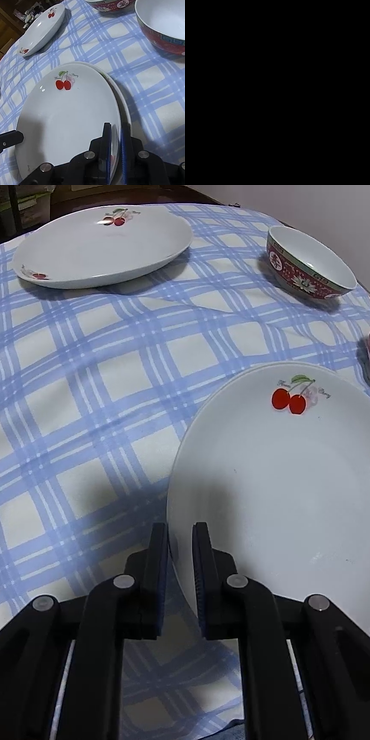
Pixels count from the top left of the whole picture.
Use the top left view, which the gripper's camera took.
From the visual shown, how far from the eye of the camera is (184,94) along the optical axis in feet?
0.412

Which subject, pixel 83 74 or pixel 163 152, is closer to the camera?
pixel 163 152

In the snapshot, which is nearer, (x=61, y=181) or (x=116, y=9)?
(x=61, y=181)

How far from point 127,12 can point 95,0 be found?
80 millimetres

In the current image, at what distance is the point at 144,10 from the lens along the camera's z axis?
15.1 cm

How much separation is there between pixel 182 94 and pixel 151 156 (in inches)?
3.54

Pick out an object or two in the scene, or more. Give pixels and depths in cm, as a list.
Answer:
- white cherry plate (69,117): 18.6 cm

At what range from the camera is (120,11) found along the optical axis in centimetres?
23.0

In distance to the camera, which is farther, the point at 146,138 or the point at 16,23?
the point at 16,23

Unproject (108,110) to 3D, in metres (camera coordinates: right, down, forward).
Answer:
(0.015, 0.017, 0.135)

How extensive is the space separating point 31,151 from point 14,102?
14.4 cm

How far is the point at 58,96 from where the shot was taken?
0.203 m

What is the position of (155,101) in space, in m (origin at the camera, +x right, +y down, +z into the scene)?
(0.067, 0.010, 0.140)

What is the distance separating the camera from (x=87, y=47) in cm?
22.0

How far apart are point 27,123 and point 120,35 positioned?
20.1 centimetres

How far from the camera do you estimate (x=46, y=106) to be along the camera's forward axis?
211mm

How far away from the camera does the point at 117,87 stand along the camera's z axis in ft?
0.445

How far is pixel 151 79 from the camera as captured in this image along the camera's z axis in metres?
0.152
